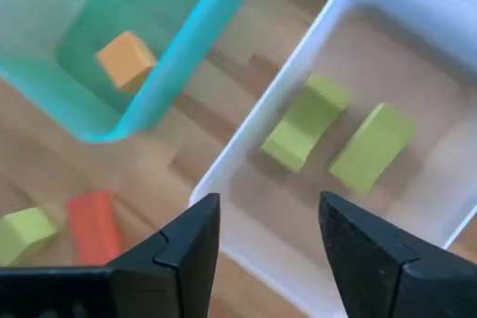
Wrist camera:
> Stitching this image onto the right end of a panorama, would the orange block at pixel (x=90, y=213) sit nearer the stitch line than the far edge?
yes
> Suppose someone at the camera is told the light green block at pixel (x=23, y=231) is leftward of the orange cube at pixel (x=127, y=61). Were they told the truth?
yes
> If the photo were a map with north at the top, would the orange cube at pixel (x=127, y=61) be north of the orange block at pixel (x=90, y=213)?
yes
